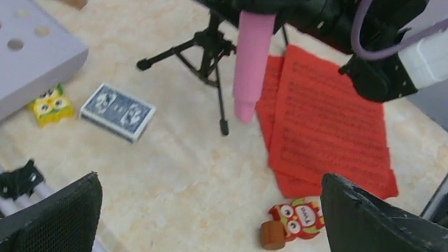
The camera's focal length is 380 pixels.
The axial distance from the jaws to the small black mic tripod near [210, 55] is 314 millimeters.
